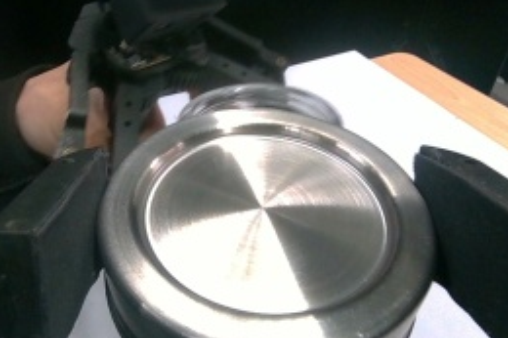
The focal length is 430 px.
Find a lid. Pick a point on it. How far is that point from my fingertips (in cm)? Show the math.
Where the fingertips would meet: at (255, 172), depth: about 11.2 cm
Lid: at (266, 233), depth: about 8.2 cm
Ahead = object depth - fingertip depth = 8.2 - 11.2 = -3.0 cm
Right of the fingertips: about 0.0 cm
Down from the fingertips: about 1.0 cm
Total distance = sqrt(ahead^2 + right^2 + down^2) = sqrt((-3.0)^2 + 0.0^2 + 1.0^2) = 3.2 cm
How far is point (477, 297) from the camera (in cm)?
7.6
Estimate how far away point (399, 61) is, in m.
0.638
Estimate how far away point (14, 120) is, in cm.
24.4
